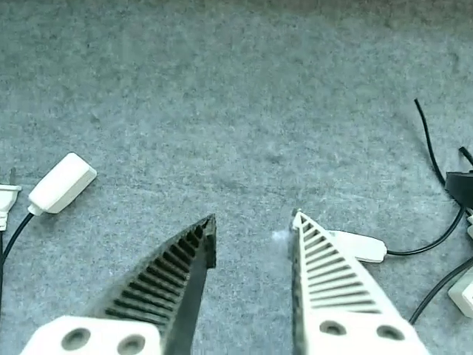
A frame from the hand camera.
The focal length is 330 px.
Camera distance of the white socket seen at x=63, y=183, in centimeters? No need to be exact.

26cm

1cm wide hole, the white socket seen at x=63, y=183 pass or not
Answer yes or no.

no

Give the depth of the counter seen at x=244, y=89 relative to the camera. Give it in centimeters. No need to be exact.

33cm

